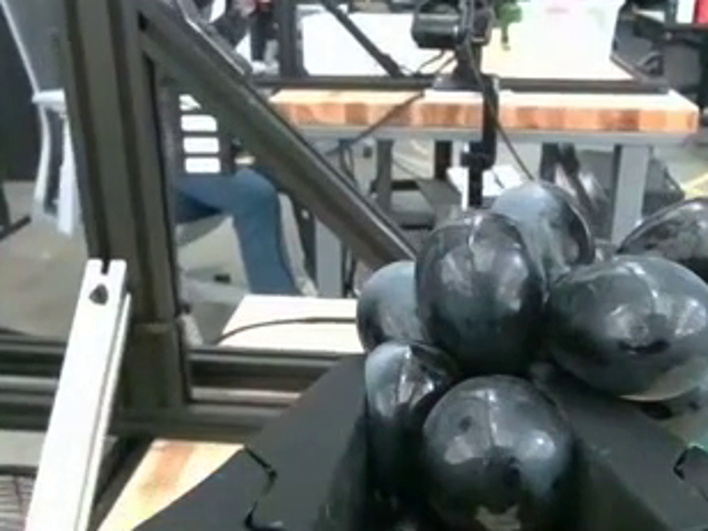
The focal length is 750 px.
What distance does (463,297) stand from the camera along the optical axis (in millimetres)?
96

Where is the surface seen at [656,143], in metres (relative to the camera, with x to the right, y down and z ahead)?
(0.543, -0.218, 1.314)

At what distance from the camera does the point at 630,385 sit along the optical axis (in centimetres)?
8.8

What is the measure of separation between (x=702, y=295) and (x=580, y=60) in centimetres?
167.0

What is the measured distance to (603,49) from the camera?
1.748 metres

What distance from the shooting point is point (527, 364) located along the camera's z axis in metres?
0.097

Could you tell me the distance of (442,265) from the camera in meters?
0.099

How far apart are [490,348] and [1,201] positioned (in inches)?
137.29

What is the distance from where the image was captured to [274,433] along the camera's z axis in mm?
78

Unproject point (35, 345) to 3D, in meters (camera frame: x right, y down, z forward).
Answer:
(-0.204, 0.052, 0.487)

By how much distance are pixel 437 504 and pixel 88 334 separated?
0.317 meters

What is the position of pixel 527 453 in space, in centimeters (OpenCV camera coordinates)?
(1.9, 2.0, 8.0)

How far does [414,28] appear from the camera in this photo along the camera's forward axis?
3.926 ft

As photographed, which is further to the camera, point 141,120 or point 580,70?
point 580,70

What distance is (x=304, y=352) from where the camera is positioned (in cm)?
46.5

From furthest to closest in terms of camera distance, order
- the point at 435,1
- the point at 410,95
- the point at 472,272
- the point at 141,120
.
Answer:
the point at 410,95, the point at 435,1, the point at 141,120, the point at 472,272

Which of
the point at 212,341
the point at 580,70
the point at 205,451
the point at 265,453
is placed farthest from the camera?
the point at 580,70

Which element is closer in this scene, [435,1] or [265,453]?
[265,453]

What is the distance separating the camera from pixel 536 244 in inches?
4.05

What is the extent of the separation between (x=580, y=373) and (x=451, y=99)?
1.271 meters

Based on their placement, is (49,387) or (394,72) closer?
(49,387)

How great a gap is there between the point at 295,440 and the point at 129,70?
0.994 ft

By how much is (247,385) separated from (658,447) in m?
0.387
